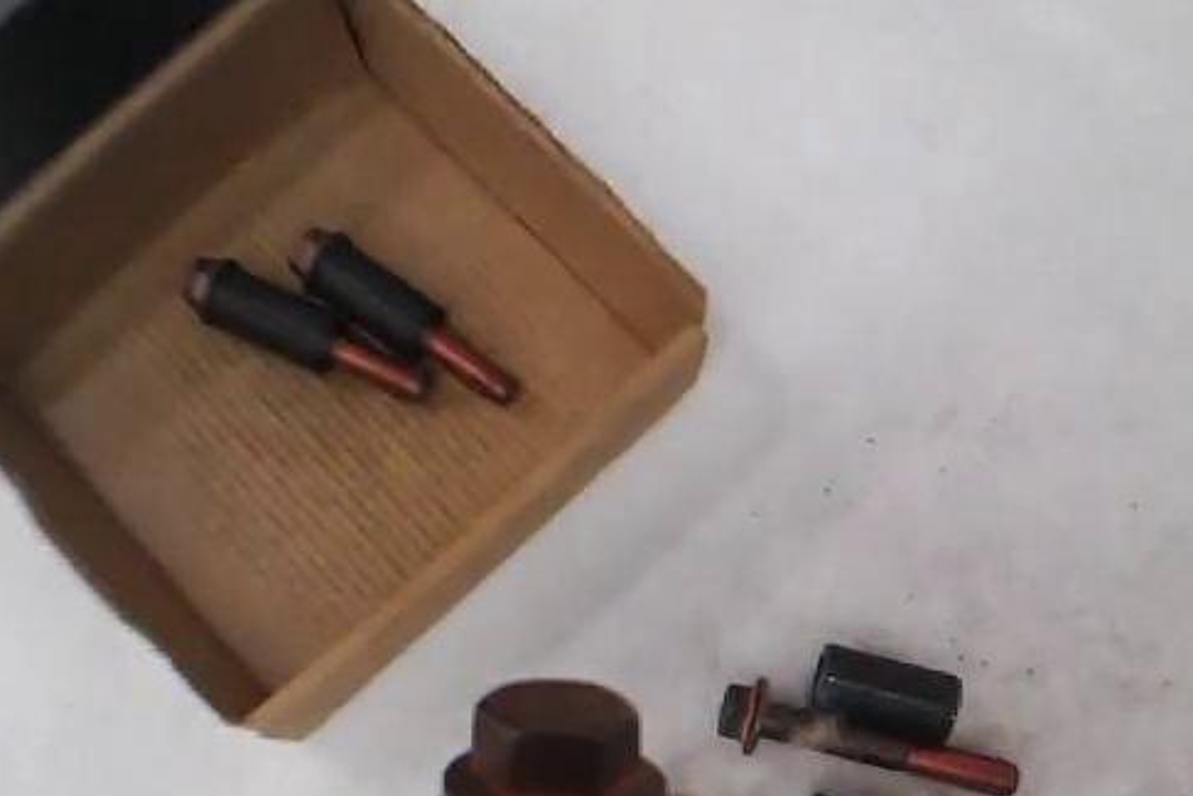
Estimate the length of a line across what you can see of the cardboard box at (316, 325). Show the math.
Physical size ≈ 18.1 cm
Edges: (65, 554), (539, 123)
Apparent size = √((539 - 65)² + (554 - 123)²) = 641 px
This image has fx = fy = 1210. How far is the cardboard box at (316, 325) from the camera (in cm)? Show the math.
Depth = focal length · physical size / apparent size = 1210 · 18.1 / 641 = 34.2 cm
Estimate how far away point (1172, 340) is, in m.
0.367
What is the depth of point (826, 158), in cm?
39.5
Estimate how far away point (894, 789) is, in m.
0.342
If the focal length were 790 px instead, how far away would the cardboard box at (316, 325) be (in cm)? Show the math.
Depth = focal length · physical size / apparent size = 790 · 18.1 / 641 = 22.3 cm
